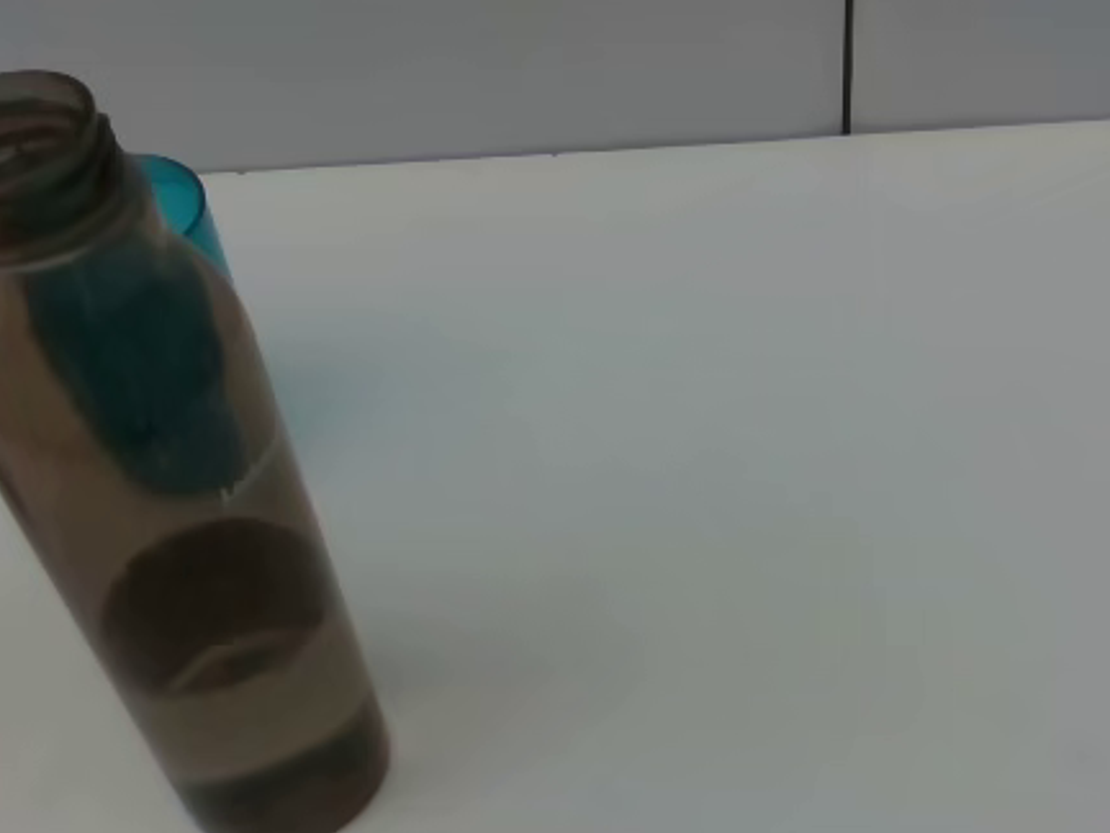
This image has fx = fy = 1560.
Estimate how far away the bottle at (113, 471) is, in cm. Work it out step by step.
Real span ~ 5.8 cm
Edge pixels: (12, 507), (279, 414)
Apparent span = sqrt((279 - 12)**2 + (507 - 414)**2) = 283 px
Distance from the camera = focal length * real span / apparent span = 1560 * 5.8 / 283 = 32.0 cm
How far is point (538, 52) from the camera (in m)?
0.63
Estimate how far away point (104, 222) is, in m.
0.30
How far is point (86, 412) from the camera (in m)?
0.31
